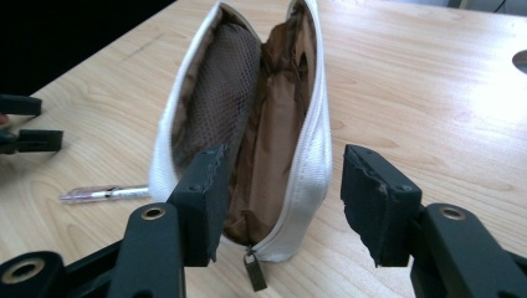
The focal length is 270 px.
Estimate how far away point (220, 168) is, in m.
0.088
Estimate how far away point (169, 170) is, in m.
0.134
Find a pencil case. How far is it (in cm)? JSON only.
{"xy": [224, 106], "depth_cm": 20.4}
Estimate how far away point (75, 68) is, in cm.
42.7
